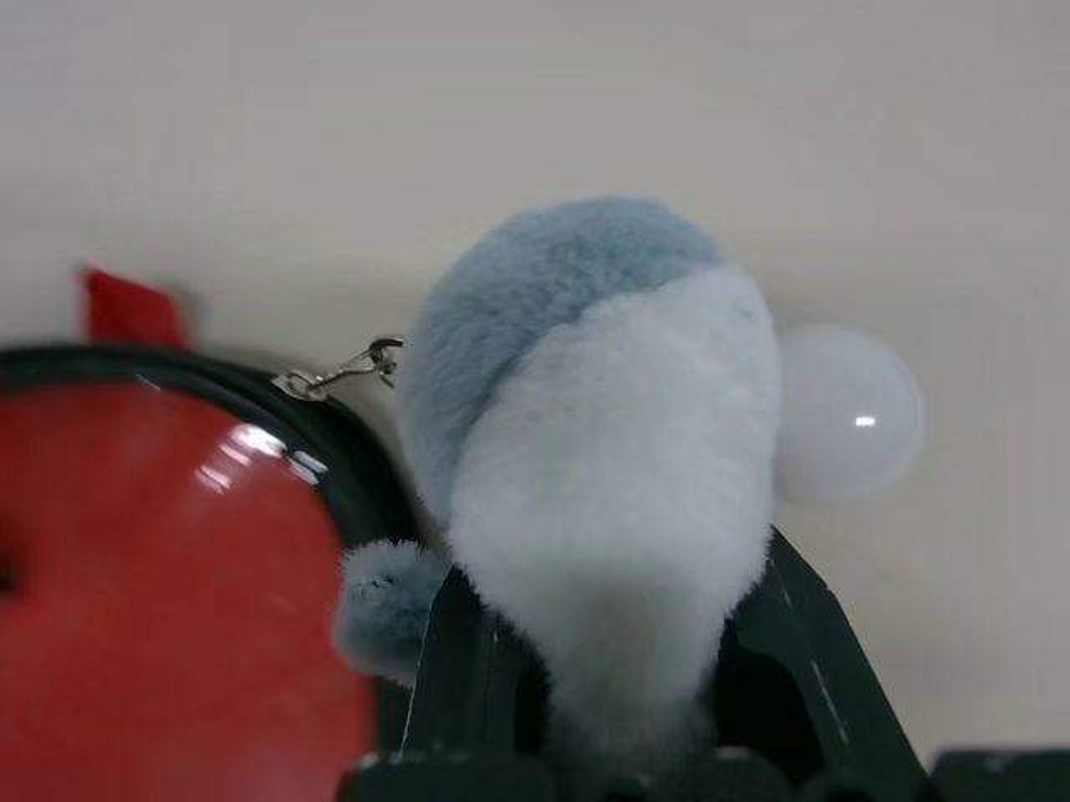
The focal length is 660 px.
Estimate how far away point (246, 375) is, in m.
0.16
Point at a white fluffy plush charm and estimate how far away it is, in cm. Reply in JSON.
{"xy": [589, 385], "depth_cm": 6.2}
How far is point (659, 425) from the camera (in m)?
0.06
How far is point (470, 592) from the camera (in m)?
0.07
